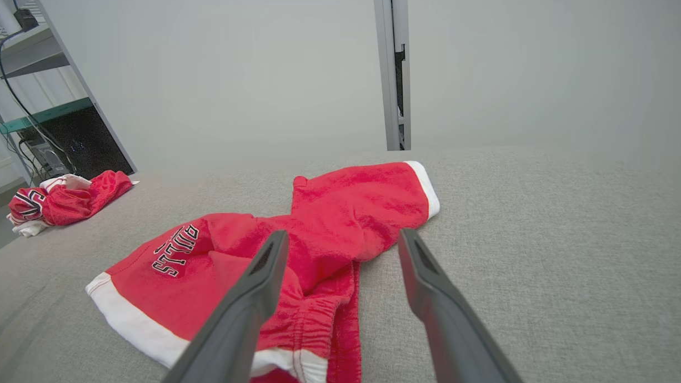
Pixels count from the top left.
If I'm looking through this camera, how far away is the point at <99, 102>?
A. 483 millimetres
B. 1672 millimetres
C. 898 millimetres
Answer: C
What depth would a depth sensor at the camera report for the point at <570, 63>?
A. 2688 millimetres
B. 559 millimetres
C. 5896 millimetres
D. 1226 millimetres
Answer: B
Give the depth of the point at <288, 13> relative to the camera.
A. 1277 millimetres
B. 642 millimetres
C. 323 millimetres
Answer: B
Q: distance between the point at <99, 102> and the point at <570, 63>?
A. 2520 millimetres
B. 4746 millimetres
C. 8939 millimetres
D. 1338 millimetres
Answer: D
